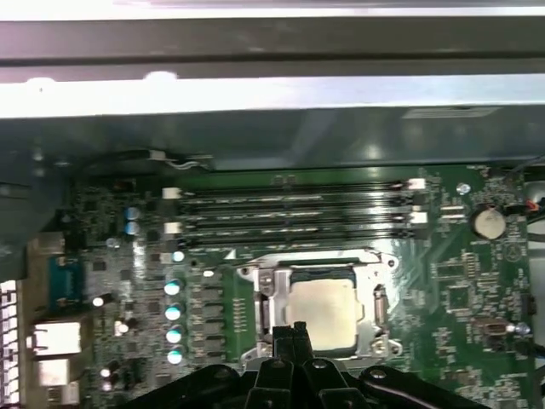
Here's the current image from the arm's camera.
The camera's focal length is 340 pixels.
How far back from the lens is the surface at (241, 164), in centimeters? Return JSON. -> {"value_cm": 20.7}
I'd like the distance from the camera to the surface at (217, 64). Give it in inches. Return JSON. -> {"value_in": 2.6}
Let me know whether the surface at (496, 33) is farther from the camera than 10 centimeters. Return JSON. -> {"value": false}
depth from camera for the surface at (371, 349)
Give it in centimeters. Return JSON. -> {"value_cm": 21.1}
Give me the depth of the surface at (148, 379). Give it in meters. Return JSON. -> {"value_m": 0.209}
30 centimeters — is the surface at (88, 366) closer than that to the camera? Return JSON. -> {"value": true}
